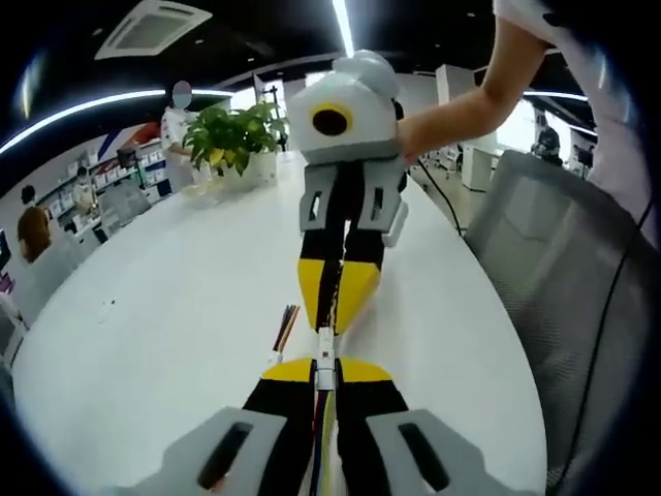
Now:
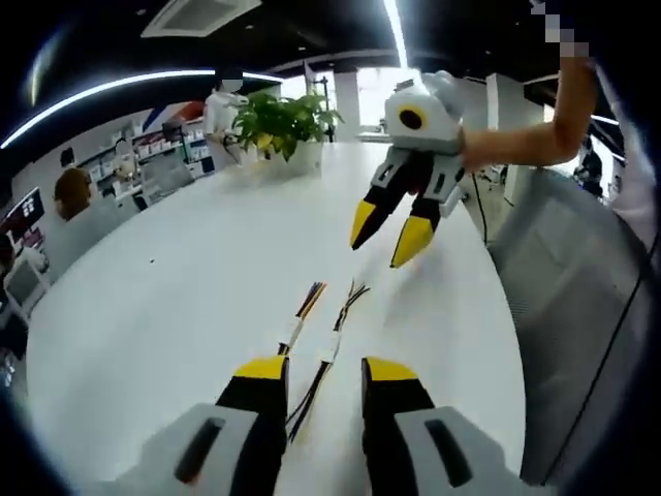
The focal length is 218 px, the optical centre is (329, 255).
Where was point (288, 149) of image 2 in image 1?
[241, 162]
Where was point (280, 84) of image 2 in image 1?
[230, 98]
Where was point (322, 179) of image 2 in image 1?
[278, 190]
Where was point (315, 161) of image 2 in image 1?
[270, 172]
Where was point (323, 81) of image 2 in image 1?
[273, 90]
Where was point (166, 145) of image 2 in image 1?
[122, 172]
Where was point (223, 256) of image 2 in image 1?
[186, 286]
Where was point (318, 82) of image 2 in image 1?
[268, 91]
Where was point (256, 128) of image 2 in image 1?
[208, 144]
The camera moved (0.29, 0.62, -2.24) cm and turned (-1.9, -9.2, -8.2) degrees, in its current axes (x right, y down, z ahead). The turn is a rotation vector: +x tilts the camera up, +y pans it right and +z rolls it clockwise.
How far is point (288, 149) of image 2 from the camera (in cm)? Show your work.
Same point in image 1: (241, 162)
Lens distortion: too large to triangulate
Estimated depth ≈ 62.5 cm
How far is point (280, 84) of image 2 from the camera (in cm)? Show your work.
Same point in image 1: (230, 98)
Lens distortion: too large to triangulate
Estimated depth ≈ 448.6 cm
